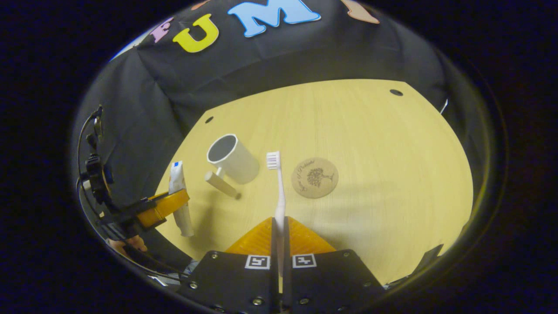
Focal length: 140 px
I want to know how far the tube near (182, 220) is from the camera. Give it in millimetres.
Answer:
191 millimeters.
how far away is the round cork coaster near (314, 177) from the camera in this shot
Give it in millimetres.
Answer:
The camera is 256 millimeters from the round cork coaster near (314, 177).
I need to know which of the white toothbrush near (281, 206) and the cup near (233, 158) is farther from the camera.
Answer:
It would be the cup.
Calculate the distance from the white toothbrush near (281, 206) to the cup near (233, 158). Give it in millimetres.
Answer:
The distance is about 134 millimeters.
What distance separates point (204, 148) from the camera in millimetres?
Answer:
Around 480 millimeters.
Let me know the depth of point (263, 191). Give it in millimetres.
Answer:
Approximately 274 millimeters.
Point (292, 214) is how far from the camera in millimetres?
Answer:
225 millimeters.
